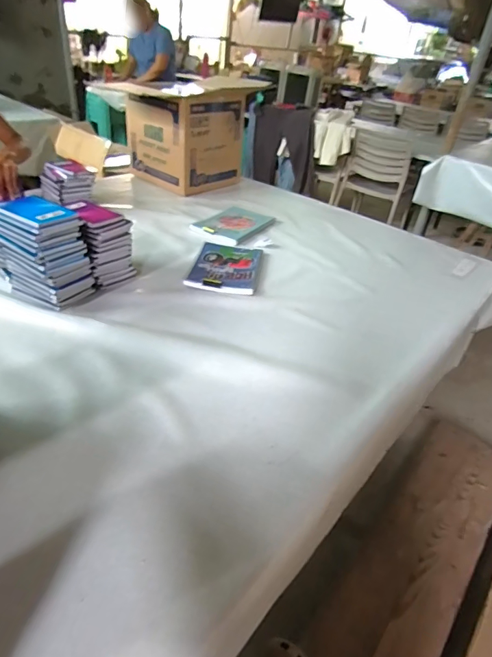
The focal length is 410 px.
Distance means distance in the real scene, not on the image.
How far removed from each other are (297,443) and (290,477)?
0.058 metres

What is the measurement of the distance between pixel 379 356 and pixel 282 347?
6.68 inches

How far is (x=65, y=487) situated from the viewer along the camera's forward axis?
47.5 centimetres

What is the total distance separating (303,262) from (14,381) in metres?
0.691

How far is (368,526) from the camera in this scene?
119.2 centimetres

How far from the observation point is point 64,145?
6.746 feet

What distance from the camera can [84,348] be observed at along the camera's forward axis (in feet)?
2.185

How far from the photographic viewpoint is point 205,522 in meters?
0.454

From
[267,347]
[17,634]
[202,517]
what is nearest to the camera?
[17,634]

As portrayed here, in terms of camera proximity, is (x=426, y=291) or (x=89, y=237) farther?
(x=426, y=291)

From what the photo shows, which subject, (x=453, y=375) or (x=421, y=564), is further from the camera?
(x=453, y=375)

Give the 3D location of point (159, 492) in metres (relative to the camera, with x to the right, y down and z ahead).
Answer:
(-0.103, 0.194, 0.483)

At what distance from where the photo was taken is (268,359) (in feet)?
2.289

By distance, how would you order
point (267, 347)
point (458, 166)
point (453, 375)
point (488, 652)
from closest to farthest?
1. point (267, 347)
2. point (488, 652)
3. point (453, 375)
4. point (458, 166)

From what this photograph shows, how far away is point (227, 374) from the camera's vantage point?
0.654 metres

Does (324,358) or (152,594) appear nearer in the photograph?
(152,594)

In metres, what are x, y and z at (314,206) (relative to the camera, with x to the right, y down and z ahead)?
(0.251, -0.446, 1.487)

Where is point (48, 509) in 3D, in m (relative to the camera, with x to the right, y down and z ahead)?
(-0.218, 0.200, 0.450)

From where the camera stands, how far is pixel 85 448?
52.9cm

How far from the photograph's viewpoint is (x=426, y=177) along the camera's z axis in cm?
238.8

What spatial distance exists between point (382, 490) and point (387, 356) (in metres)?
0.790

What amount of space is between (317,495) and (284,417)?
0.125 meters

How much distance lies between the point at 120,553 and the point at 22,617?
0.094m
